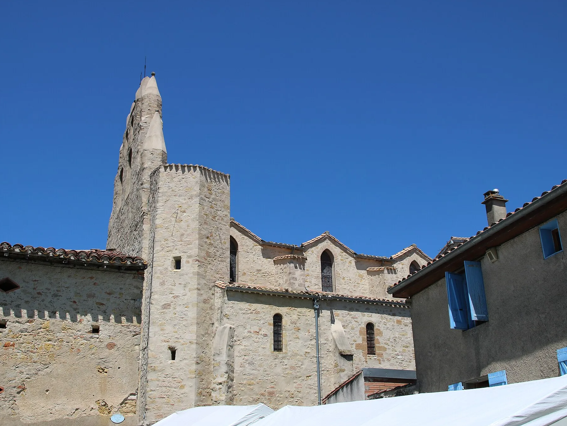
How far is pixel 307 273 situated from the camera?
98.8 feet

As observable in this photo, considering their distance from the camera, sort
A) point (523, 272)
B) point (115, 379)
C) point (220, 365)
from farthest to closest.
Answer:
1. point (220, 365)
2. point (115, 379)
3. point (523, 272)

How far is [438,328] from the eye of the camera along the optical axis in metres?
14.0

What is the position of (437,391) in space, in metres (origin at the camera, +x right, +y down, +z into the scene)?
(3.53, 4.07, 13.83)

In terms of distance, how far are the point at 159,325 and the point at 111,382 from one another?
8404 millimetres

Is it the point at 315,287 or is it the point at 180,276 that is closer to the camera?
the point at 180,276

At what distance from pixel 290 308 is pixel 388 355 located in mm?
5127

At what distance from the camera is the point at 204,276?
77.6 feet

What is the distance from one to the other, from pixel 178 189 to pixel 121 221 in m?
6.49

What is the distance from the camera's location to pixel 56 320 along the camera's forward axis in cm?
1420

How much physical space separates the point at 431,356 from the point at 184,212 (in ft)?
43.3

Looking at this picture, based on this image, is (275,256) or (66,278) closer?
(66,278)

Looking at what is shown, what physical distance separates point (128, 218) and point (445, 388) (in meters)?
19.2

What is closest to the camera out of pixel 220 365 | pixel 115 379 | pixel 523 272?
pixel 523 272

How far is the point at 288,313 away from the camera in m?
24.8

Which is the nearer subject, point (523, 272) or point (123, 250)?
point (523, 272)

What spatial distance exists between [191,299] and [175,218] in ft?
11.4

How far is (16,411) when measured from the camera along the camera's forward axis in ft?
43.4

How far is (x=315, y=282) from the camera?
98.9 ft

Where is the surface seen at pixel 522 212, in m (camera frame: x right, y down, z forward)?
(4.37, -0.02, 11.09)

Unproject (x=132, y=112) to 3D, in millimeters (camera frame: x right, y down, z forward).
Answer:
(-8138, -5394, 32077)

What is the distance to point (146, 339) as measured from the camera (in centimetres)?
2298

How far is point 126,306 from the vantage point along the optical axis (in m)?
14.8
